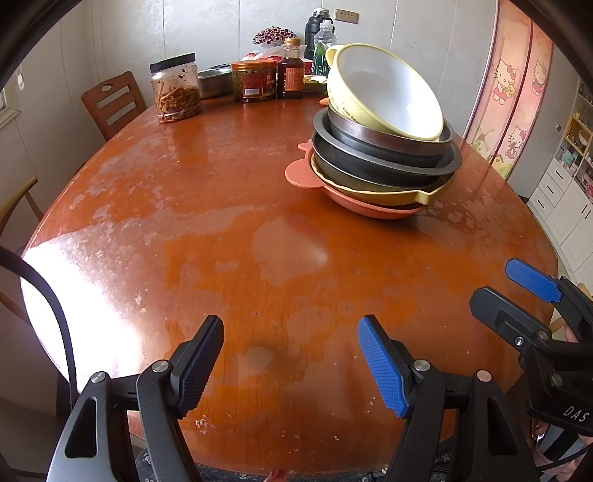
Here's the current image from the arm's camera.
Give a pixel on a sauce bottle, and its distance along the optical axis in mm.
(291, 69), 405 mm

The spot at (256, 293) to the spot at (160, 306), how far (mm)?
70 mm.

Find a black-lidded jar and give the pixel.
(176, 88)

